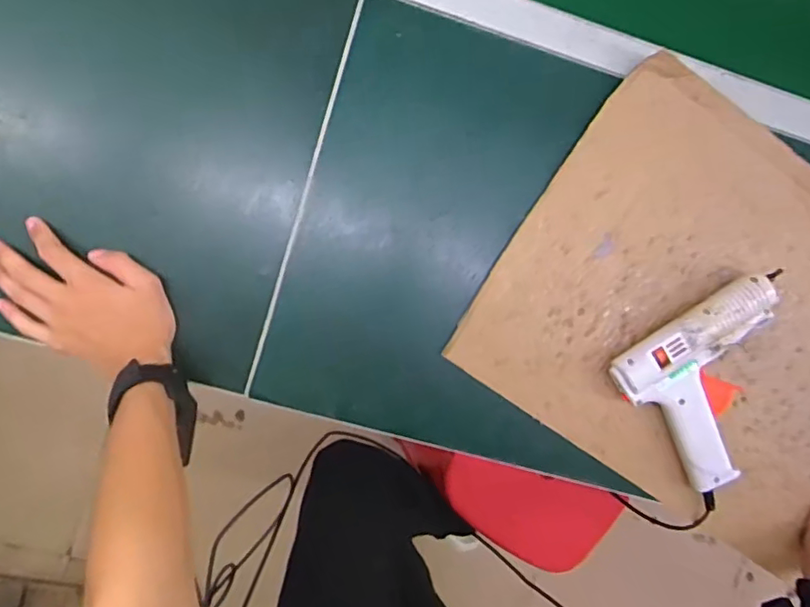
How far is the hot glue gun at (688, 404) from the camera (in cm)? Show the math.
Edges: (612, 381), (781, 269)
Actual size ≈ 19.7 cm
Size in the image = √((781 - 612)² + (381 - 269)²) = 203 px
Focal length ≈ 580 px
Depth = focal length · actual size / size in the image = 580 · 19.7 / 203 = 56.3 cm
